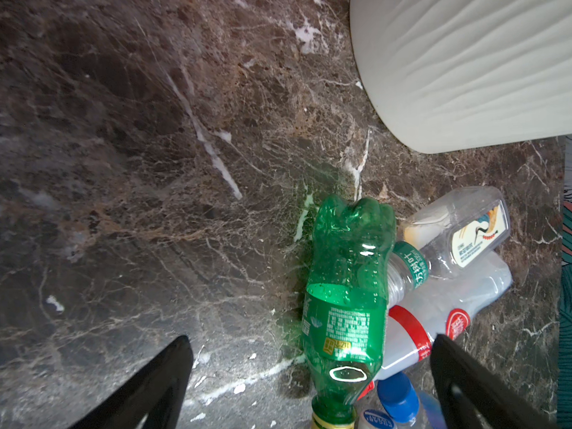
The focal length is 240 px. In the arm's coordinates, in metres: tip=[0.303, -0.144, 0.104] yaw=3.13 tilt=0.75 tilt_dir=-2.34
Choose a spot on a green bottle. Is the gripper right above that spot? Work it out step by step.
Green bottle: at (347, 293)
Spot straight below the gripper: (236, 292)
Offset right in the image ~ 0.055 m
Offset up in the image ~ 0.003 m
Image right, in the arm's axes = (cos(yaw), sin(yaw)) = (cos(3.13), sin(3.13)) = (-1.000, 0.012)
Image up, in the arm's axes = (-sin(yaw), cos(yaw)) = (-0.012, -1.000)
Move = offset right * image right + offset up * image up = 0.055 * (-1.000, 0.012) + 0.003 * (-0.012, -1.000) = (-0.055, -0.002) m
New position = tip + move = (0.303, -0.144) + (-0.055, -0.002) = (0.248, -0.146) m
Distance to move = sqrt((-0.055)**2 + (-0.002)**2) = 0.055 m
Lined up (within 0.02 m)? 0.055 >= 0.02, so no
